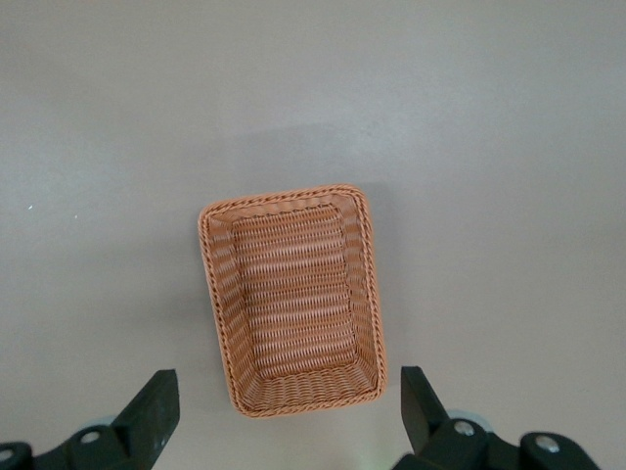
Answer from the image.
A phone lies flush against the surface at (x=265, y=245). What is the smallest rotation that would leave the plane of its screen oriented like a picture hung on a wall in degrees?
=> 89 degrees
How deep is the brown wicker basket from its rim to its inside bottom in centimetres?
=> 5.9 cm
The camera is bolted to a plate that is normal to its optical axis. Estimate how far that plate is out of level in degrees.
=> 8 degrees
